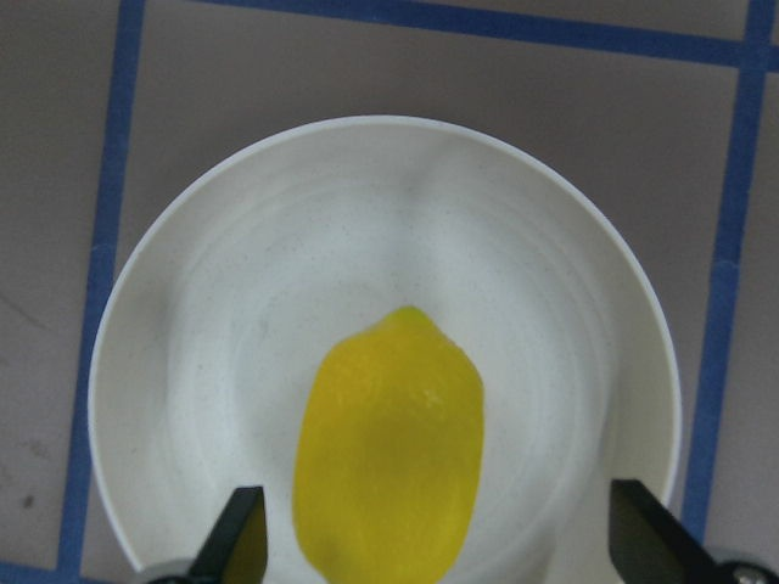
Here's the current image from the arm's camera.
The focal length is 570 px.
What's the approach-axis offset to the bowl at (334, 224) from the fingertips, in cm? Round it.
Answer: about 6 cm
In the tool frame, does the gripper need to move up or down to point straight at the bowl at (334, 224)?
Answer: up
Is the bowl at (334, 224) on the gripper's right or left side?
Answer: left
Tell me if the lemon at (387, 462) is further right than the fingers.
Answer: no
